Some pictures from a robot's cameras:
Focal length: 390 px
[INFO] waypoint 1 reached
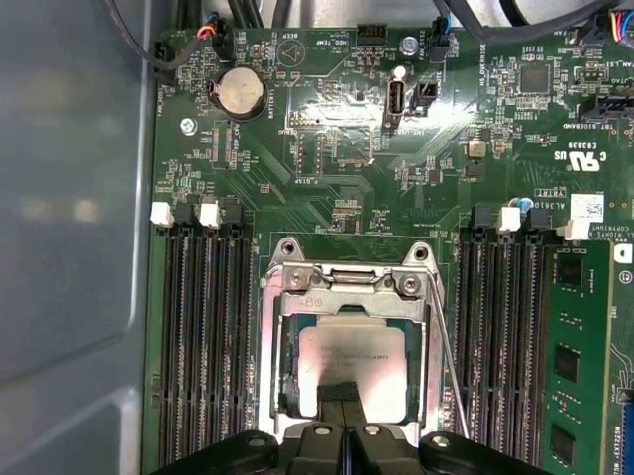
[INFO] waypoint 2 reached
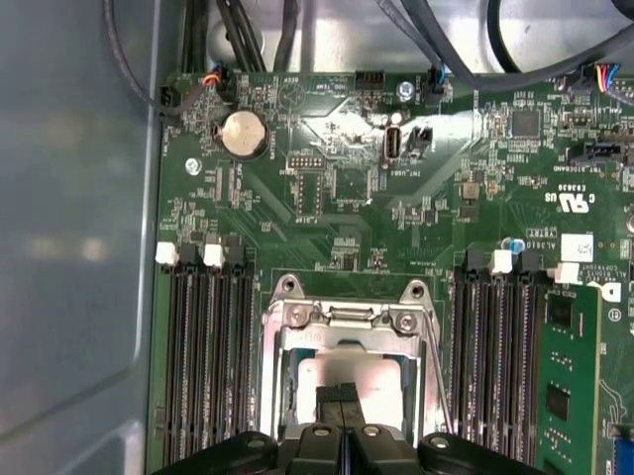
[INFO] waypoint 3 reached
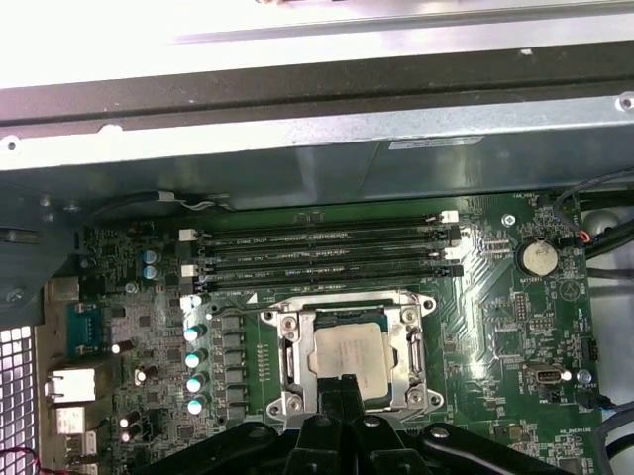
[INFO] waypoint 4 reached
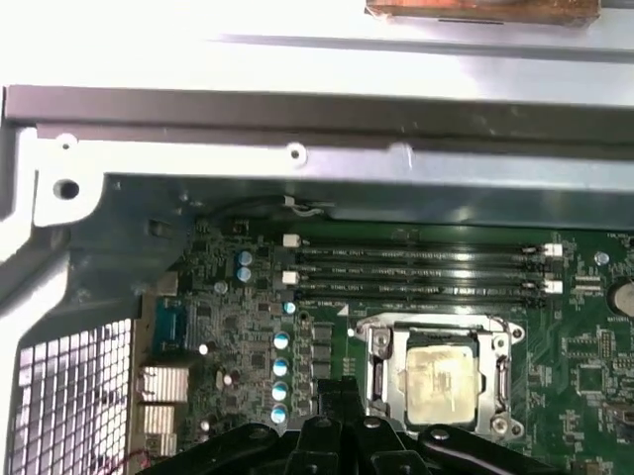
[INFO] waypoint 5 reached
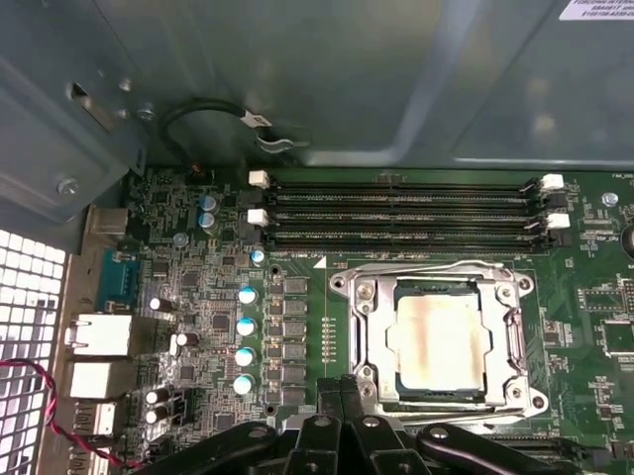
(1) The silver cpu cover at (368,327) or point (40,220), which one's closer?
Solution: point (40,220)
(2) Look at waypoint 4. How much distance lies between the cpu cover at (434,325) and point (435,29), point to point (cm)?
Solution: 19.8
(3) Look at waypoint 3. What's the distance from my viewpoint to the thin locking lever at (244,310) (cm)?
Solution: 23.3
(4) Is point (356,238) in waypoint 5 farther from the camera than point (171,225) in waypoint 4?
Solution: yes
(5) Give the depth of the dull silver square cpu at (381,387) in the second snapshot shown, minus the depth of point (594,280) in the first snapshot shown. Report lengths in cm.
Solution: 2.9
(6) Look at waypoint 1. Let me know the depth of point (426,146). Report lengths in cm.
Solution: 16.5
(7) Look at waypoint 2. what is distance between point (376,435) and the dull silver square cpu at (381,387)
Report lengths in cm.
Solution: 5.5
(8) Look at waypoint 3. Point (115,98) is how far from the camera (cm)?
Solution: 8.7
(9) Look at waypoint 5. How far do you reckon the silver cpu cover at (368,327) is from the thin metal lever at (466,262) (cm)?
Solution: 6.1
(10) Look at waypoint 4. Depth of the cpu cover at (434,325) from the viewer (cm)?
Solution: 22.9
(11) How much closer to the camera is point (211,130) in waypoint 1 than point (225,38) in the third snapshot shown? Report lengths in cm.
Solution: 9.4
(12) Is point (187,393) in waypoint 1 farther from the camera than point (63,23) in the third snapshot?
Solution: no
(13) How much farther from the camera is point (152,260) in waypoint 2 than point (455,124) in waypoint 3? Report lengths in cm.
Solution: 9.2
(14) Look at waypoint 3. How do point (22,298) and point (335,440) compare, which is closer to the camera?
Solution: point (335,440)
